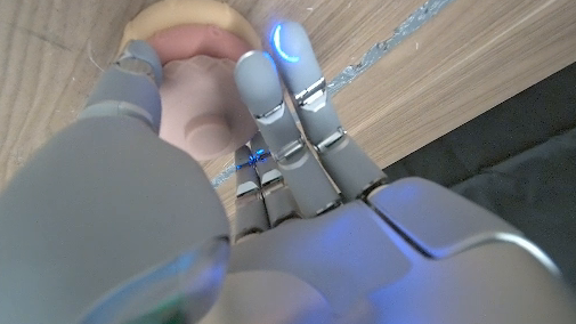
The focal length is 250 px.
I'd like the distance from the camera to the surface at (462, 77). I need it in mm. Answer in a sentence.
Its depth is about 276 mm.
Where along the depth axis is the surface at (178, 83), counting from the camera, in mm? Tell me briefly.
Around 118 mm.
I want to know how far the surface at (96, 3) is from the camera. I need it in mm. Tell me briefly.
Close to 123 mm.
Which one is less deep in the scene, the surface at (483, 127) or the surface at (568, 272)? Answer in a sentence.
The surface at (568, 272) is the nearer one.
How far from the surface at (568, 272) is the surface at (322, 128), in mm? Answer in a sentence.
It comes to 391 mm.
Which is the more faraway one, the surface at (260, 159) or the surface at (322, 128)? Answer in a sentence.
The surface at (260, 159) is farther.
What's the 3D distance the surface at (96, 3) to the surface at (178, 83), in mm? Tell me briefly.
Roughly 61 mm in a straight line.
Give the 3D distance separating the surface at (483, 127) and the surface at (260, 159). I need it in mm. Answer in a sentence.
It comes to 378 mm.
